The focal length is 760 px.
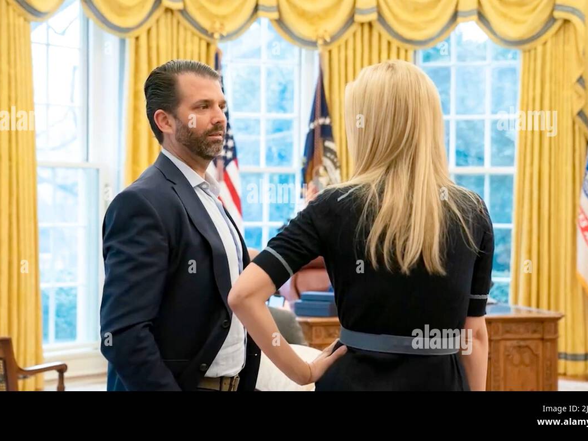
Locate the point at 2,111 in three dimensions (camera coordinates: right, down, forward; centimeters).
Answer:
(-205, -77, 533)

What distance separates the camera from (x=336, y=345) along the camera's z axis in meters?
1.70

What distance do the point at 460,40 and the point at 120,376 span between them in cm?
584

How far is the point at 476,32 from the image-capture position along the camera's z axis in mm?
6874

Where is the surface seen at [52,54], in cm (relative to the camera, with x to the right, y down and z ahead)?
(-187, -129, 587)

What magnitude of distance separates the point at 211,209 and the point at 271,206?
15.7ft

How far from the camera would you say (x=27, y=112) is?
17.8ft

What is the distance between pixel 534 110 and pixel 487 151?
1.92 ft

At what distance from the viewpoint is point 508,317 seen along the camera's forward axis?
16.1 feet

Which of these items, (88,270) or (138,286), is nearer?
(138,286)

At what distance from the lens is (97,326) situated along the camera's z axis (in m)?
6.09

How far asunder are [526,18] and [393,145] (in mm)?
5439

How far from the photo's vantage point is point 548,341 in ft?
16.4

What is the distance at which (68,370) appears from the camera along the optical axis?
5.94 metres

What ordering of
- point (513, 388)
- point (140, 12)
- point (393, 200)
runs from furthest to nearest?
1. point (140, 12)
2. point (513, 388)
3. point (393, 200)

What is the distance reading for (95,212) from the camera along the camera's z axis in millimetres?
6064

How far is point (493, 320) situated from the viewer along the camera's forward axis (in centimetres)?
489

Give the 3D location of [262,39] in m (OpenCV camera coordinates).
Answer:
(-0.27, -1.57, 6.62)

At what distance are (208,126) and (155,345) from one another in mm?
566

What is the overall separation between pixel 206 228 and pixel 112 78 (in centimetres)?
456

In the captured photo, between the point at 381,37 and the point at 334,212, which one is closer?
the point at 334,212

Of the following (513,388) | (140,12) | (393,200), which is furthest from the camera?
(140,12)

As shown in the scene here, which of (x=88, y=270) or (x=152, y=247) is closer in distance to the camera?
(x=152, y=247)
